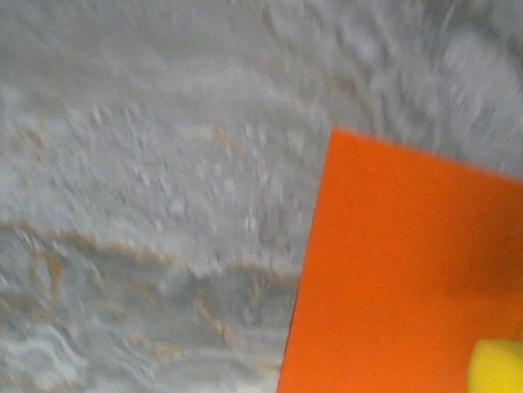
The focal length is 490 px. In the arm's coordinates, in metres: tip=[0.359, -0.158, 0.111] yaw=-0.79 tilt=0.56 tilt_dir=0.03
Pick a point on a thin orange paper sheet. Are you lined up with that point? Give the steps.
Thin orange paper sheet: pixel (433, 254)
Where the gripper would land: (118, 269)
Error right in the picture ≈ 0.153 m
Error up in the picture ≈ -0.005 m (measured in the arm's xy plane; from this camera angle, the point appears above the landing spot)
Picture right, in the arm's axes = (cos(yaw), sin(yaw)) = (cos(-0.79), sin(-0.79)) = (0.704, -0.710)
Picture up, in the arm's axes = (-sin(yaw), cos(yaw)) = (0.710, 0.704)
Move = error right × picture right + error up × picture up = 0.153 × (0.704, -0.710) + (-0.005) × (0.710, 0.704) = (0.104, -0.112) m
Goal = tip + move = (0.359, -0.158) + (0.104, -0.112) = (0.463, -0.270) m
Length of the move = √(0.104² + (-0.112)²) = 0.153 m
Lined up (within 0.02 m)? 0.153 ≥ 0.02, so no
